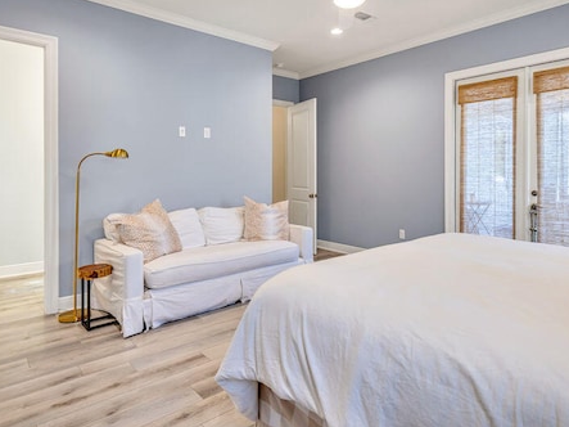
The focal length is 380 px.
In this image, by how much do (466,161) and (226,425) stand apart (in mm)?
3560

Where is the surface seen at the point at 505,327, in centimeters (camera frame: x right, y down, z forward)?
(62, 32, 107)

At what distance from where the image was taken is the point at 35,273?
4.69m

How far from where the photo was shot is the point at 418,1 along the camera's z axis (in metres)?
3.37

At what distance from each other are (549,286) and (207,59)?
12.3ft

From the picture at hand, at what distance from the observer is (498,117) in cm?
381

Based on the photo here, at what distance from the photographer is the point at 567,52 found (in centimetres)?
325

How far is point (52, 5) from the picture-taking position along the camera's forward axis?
10.3 ft

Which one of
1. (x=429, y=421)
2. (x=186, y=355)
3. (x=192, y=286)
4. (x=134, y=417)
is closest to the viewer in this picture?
(x=429, y=421)

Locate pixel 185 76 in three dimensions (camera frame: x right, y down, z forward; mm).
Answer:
(-1029, -1435, 3926)

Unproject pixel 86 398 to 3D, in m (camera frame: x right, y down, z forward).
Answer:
(-1.03, 0.96, 2.09)

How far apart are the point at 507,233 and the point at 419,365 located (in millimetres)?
3384

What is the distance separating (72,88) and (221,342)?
8.08 feet

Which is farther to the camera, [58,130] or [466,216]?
[466,216]

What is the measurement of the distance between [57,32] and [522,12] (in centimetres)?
422

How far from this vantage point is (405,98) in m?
4.59

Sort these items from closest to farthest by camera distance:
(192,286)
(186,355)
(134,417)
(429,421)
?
(429,421)
(134,417)
(186,355)
(192,286)

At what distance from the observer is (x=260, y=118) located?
4557mm

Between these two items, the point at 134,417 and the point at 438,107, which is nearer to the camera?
the point at 134,417

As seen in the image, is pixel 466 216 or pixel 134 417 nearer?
pixel 134 417

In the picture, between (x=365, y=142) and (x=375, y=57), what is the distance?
111 cm

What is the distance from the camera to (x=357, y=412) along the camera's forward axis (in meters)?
1.16

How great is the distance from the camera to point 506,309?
47.5 inches
